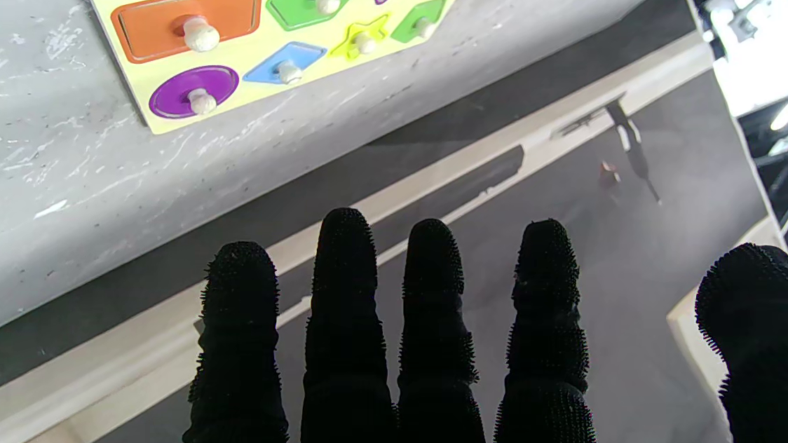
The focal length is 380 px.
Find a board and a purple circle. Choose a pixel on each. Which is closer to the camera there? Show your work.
Board: at (240, 35), depth ≈ 18.9 cm
Purple circle: at (215, 79), depth ≈ 21.1 cm
Compare the depths: 18.9 < 21.1
Closer to the camera: board
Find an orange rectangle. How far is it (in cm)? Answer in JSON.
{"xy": [147, 21], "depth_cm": 15.0}
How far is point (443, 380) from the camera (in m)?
0.105
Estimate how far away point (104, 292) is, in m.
0.431
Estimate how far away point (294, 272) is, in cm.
52.8
